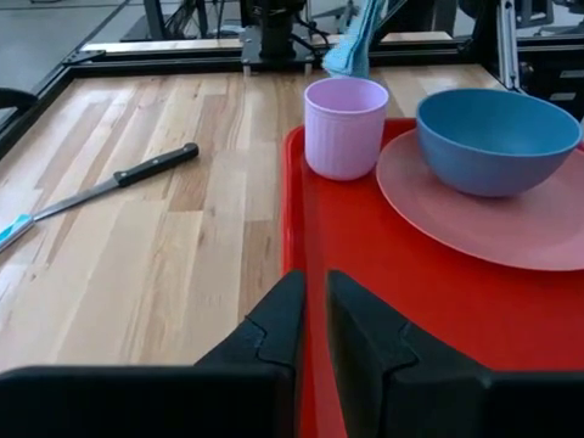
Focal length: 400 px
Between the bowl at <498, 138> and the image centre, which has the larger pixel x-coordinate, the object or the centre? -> The object.
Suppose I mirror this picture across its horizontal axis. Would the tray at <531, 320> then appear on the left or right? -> Right.
